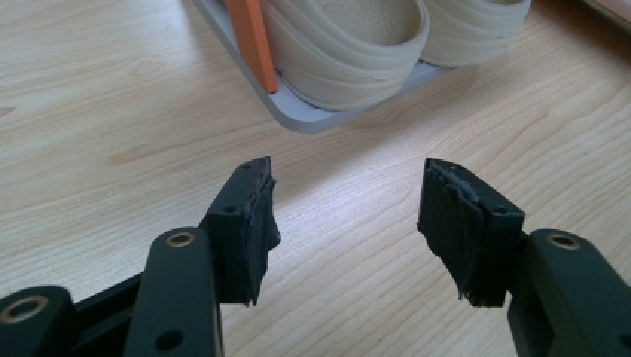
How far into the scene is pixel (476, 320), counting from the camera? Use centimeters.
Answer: about 17.6 cm
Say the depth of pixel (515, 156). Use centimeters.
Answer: about 23.6 cm
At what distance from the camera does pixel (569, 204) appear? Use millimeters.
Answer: about 226 mm
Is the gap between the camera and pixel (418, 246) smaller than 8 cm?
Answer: no
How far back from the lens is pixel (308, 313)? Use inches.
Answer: about 6.3 in
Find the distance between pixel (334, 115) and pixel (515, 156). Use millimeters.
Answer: about 141 mm
